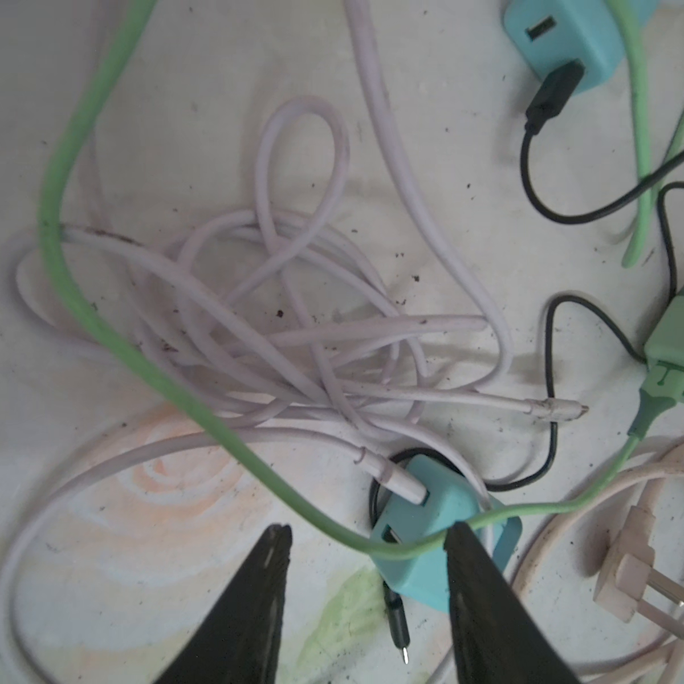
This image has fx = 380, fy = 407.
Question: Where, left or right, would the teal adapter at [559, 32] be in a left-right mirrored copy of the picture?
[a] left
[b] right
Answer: [a] left

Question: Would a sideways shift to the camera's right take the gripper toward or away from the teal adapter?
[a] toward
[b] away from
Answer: [a] toward

